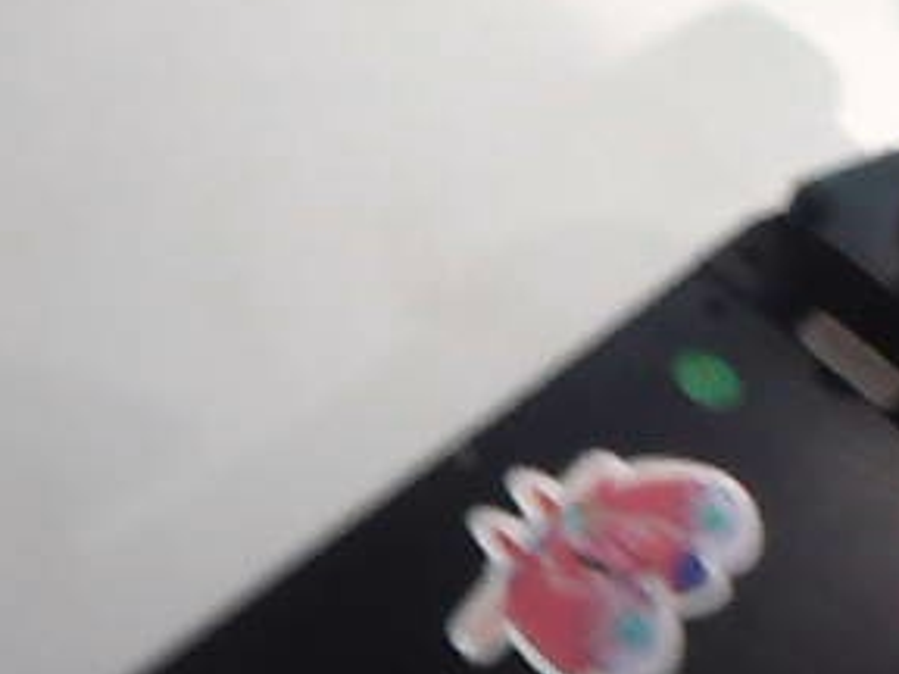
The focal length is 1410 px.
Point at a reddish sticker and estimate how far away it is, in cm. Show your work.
Position in the image: (613, 550)
Opposite edges: (484, 550), (730, 597)
Size in pixels = sqrt((730 - 484)**2 + (597 - 550)**2) = 250 px
Real size ~ 3.6 cm
Distance = focal length * real size / size in pixels = 1410 * 3.6 / 250 = 20.3 cm
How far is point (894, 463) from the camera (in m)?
0.225
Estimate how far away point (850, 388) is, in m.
0.232
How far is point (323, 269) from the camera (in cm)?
24.6
